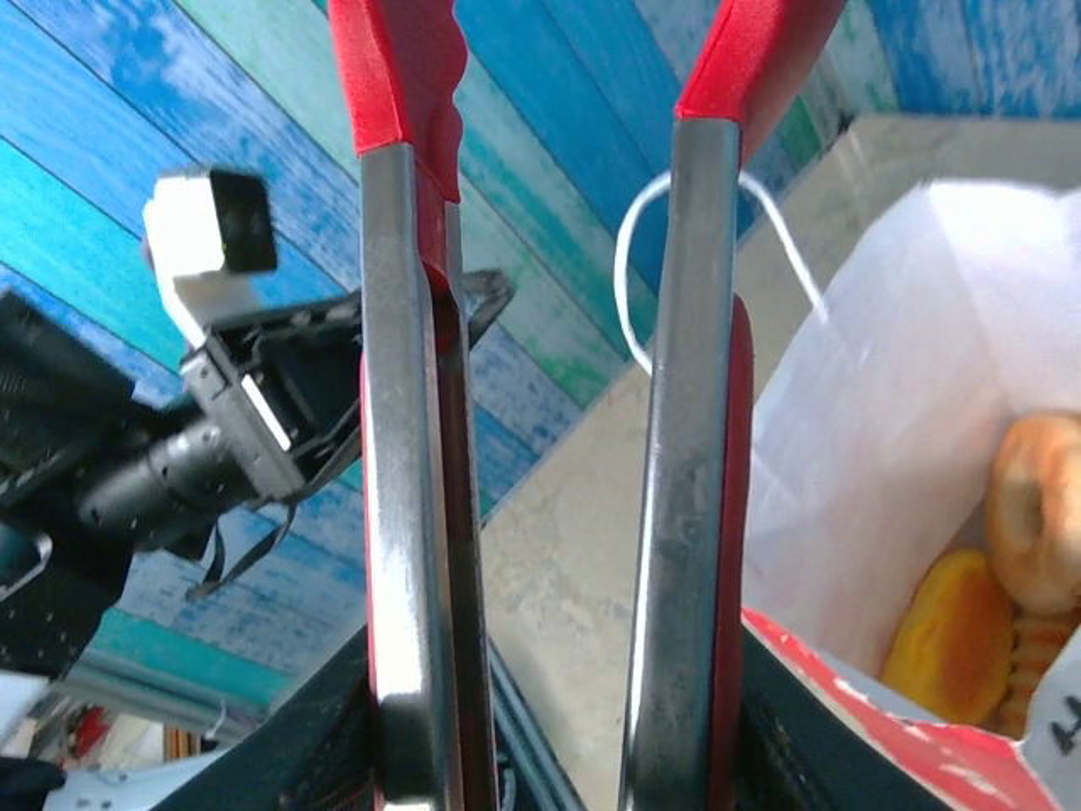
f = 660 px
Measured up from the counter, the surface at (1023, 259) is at 223 millimeters.
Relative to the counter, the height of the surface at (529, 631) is 0 millimeters.
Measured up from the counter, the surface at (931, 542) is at 65 millimeters.
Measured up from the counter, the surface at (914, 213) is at 255 millimeters.
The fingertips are 405 millimeters off the counter.
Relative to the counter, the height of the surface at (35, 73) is 553 millimeters.
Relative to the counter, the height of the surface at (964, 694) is 44 millimeters.
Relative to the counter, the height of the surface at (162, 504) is 388 millimeters.
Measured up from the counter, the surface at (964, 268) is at 217 millimeters.
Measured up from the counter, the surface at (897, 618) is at 63 millimeters.
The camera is 480 millimeters above the counter.
